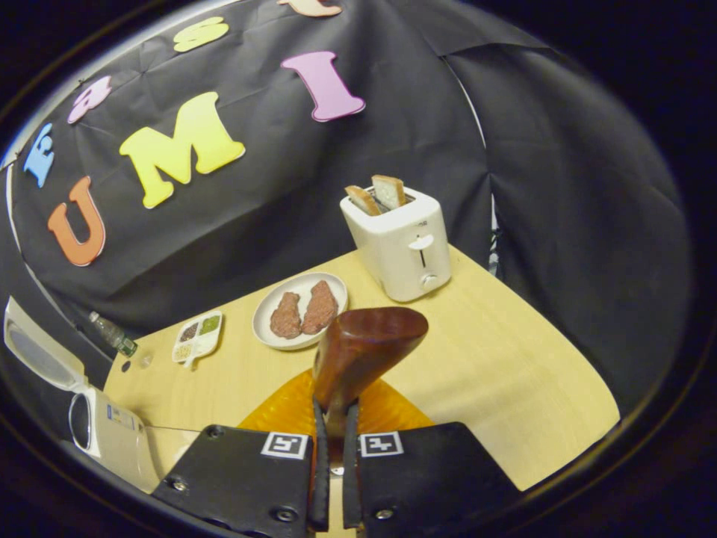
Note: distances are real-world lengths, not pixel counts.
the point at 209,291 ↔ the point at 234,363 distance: 38 cm
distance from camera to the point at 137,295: 54 cm
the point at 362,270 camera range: 50 cm
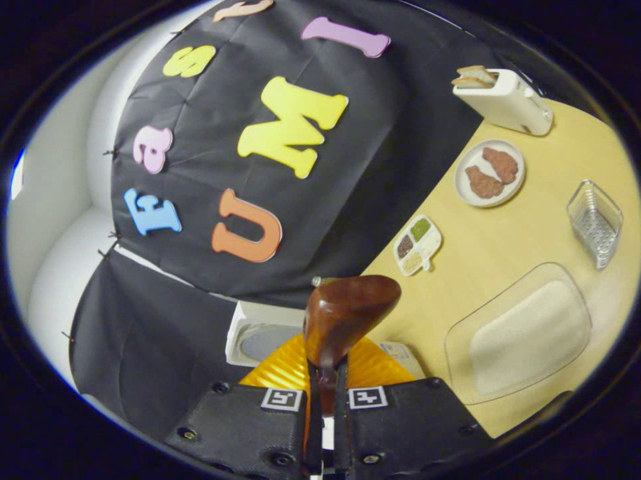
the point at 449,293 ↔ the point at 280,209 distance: 62 cm
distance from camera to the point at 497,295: 28 cm
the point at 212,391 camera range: 5 cm
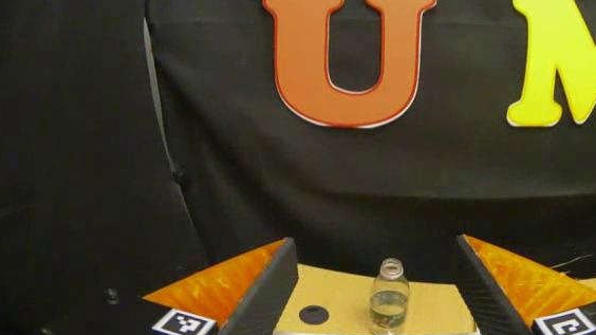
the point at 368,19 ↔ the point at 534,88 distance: 34 cm
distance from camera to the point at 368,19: 55 cm
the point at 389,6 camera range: 52 cm
